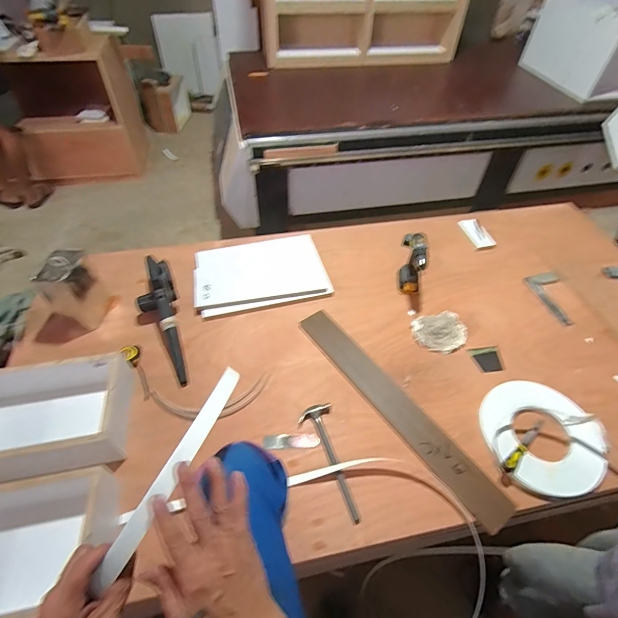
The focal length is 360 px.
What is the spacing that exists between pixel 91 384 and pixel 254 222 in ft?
4.034

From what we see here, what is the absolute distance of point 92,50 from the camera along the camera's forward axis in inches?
79.02

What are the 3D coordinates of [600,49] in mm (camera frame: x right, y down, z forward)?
(1475, -1313, 1842)

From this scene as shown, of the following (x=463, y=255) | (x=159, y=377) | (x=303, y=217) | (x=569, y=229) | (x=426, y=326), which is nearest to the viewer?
(x=159, y=377)

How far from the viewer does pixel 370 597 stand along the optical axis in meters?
1.119

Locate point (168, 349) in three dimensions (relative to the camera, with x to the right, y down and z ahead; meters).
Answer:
(-0.453, 0.131, 1.173)

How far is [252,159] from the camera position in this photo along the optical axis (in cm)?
173.4

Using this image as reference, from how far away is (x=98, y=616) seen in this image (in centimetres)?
35.3

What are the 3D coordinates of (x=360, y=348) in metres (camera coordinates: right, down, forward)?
(0.171, 0.129, 1.202)

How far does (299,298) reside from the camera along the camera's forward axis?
1357mm

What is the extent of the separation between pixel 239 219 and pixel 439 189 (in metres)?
1.176

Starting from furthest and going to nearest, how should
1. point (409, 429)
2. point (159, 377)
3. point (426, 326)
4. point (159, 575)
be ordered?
point (426, 326) → point (159, 377) → point (409, 429) → point (159, 575)

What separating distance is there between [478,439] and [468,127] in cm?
154.8

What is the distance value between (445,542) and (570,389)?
63.5 cm

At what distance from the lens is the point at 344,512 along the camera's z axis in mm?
909

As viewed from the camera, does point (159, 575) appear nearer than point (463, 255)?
Yes

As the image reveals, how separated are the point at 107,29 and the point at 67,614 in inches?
101.40

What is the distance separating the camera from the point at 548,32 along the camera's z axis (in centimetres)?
206.0

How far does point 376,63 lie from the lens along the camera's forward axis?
218.8 centimetres

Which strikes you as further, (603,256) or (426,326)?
(603,256)

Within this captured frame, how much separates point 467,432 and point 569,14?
7.652ft

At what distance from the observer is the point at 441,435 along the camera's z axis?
3.343 ft

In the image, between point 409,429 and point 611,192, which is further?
point 611,192
